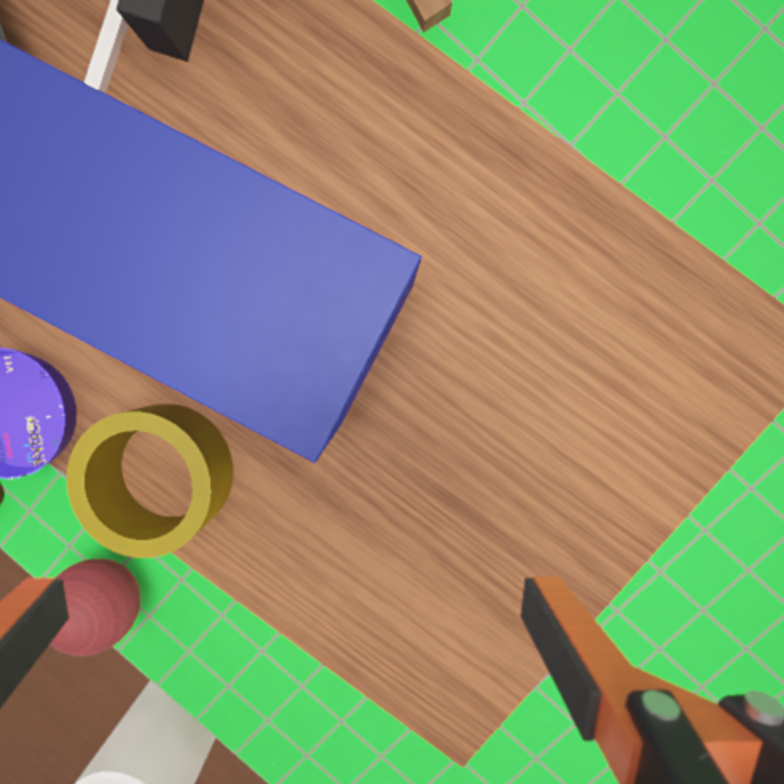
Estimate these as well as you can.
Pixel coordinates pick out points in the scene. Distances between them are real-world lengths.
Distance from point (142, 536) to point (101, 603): 0.052m
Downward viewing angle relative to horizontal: 85°
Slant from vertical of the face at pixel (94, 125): 90°
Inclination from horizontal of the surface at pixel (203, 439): 89°
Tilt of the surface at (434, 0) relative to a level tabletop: 1°
